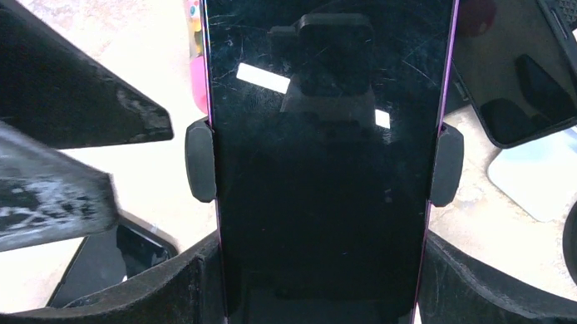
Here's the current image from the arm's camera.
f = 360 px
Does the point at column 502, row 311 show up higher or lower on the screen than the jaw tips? lower
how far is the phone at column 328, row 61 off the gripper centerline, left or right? 0.2 centimetres to the right
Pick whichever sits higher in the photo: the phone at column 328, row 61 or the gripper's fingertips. the phone at column 328, row 61
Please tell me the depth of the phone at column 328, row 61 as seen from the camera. 10.2 centimetres
